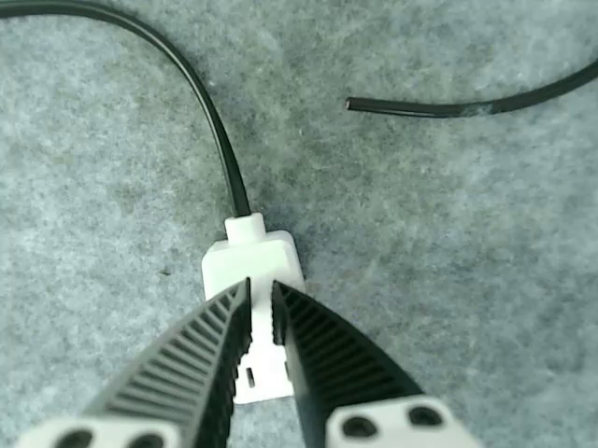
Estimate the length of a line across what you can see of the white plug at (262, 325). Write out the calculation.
Actual size ≈ 5.3 cm
Edge pixels: (239, 218), (278, 397)
Apparent size = sqrt((278 - 239)^2 + (397 - 218)^2) = 183 px
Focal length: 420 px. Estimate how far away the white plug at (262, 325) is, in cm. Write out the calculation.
Depth = focal length * actual size / apparent size = 420 * 5.3 / 183 = 12.2 cm
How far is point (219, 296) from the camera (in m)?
0.108
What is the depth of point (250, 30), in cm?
11.3
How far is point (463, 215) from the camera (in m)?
0.122
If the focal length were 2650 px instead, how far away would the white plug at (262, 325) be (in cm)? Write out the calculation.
Depth = focal length * actual size / apparent size = 2650 * 5.3 / 183 = 76.7 cm
